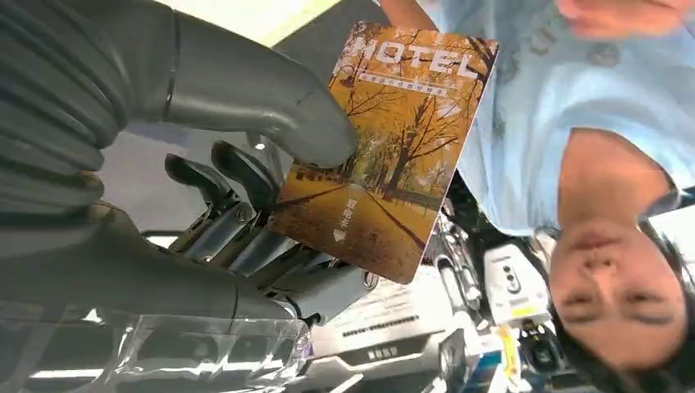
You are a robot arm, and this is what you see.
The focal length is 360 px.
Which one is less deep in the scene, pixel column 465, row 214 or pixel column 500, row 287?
pixel column 500, row 287
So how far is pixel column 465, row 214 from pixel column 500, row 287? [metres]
0.43
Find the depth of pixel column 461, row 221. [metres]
1.92
